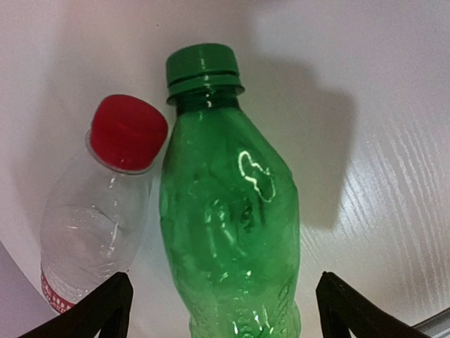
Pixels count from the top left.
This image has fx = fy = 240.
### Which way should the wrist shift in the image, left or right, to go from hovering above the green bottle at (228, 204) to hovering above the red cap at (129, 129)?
left

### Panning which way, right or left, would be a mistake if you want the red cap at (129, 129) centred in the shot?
right

